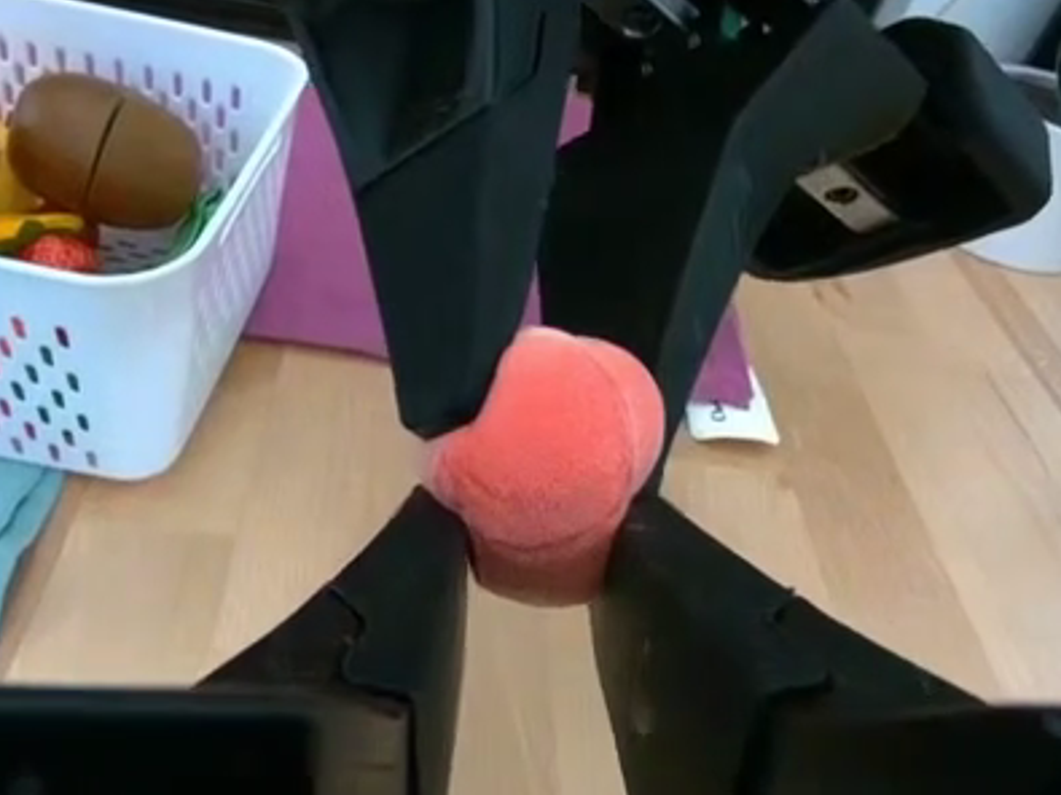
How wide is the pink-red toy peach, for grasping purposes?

Edge to edge, the pink-red toy peach spans 1.9 cm.

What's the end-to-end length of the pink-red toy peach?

The longest side of the pink-red toy peach is approximately 2.9 cm.

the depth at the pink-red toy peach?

The depth of the pink-red toy peach is 9.0 cm.

